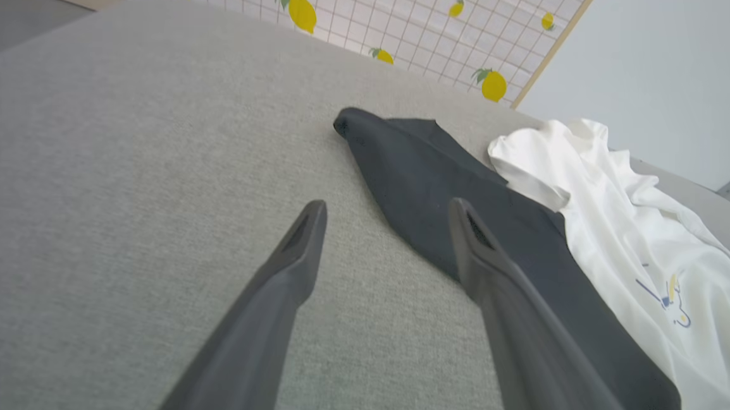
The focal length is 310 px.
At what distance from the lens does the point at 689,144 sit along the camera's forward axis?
1.126m

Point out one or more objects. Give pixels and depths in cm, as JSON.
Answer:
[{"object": "lemon-patterned grid wall", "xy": [382, 14], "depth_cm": 77.3}]

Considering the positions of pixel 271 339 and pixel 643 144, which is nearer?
pixel 271 339

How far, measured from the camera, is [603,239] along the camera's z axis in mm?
259

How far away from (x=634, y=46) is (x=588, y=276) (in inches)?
44.12

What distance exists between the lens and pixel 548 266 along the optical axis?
0.771 feet

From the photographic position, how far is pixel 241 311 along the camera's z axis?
0.067 meters

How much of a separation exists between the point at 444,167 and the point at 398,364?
0.153 metres

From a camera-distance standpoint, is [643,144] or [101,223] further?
[643,144]

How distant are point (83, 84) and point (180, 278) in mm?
181

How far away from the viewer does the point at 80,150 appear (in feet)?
0.612

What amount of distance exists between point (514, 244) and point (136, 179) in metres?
0.263

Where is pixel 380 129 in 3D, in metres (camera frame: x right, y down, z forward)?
(0.012, -0.058, 0.231)

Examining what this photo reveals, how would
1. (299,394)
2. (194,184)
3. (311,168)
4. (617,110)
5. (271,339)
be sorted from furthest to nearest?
(617,110)
(311,168)
(194,184)
(299,394)
(271,339)

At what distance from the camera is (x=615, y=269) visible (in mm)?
244

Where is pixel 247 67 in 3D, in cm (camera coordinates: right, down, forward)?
(-11.0, -12.9, 28.2)

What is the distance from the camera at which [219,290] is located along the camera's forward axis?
0.161 metres

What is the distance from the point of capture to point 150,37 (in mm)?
280
